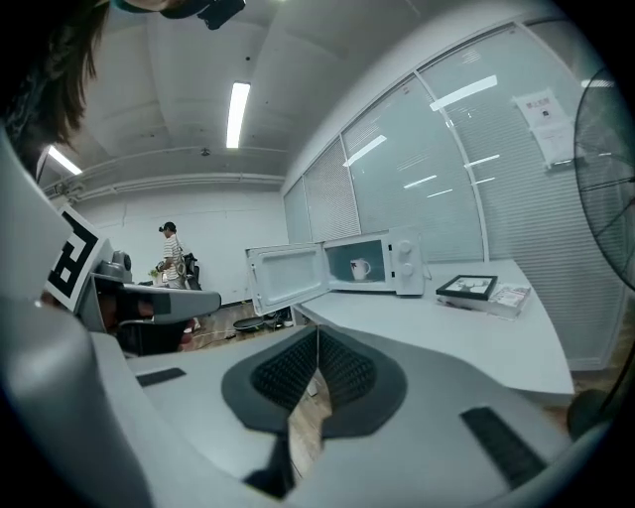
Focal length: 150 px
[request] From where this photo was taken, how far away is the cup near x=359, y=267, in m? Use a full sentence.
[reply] The cup near x=359, y=267 has a depth from the camera of 0.67 meters.
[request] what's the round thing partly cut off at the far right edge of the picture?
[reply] a fan
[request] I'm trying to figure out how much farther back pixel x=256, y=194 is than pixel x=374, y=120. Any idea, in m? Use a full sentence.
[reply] The offset in depth of pixel x=256, y=194 relative to pixel x=374, y=120 is 2.11 meters.
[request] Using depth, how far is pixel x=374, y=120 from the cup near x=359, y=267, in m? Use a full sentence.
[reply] The Euclidean distance from pixel x=374, y=120 to the cup near x=359, y=267 measures 1.53 meters.
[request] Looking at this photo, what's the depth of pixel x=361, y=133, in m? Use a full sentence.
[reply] Seen from the camera, pixel x=361, y=133 lies at a depth of 1.34 meters.
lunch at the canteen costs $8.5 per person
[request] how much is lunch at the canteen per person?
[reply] it's $8.5 per person.
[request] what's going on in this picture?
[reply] a gripper's dark jaws point toward a white table in an office-like room, where a microwave stands open and a person in a striped top is in the background.
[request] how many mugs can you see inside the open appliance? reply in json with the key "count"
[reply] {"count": 1}
